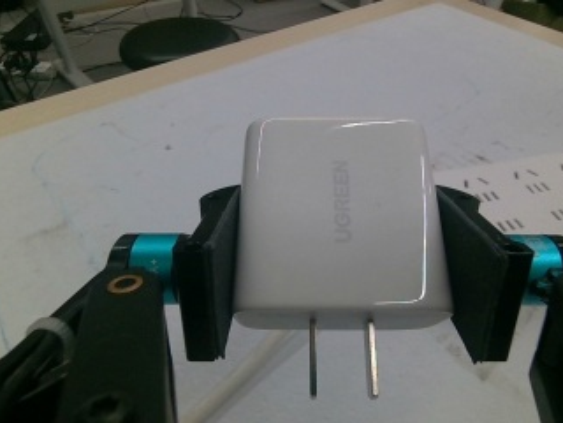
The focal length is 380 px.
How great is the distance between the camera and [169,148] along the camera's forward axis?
0.320 metres

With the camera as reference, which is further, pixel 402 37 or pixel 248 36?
pixel 248 36

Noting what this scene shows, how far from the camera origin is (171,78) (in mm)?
401

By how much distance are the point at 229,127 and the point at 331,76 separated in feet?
0.465

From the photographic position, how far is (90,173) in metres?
0.298

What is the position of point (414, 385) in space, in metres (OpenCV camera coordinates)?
(0.068, 0.089, 0.192)

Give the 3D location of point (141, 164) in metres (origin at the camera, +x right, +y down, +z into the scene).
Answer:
(-0.109, -0.037, 0.305)

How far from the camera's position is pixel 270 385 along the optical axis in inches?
7.57

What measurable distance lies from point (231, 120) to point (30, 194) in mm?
166

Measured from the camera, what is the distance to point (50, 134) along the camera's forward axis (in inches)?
12.96

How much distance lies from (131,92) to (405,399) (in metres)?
0.354

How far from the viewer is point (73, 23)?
2077 millimetres

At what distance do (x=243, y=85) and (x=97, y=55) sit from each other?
5.841ft

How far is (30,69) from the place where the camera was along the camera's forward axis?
1.674m

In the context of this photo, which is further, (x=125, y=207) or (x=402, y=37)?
(x=402, y=37)

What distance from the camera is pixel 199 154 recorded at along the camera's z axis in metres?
0.316

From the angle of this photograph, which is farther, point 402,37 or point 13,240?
point 402,37

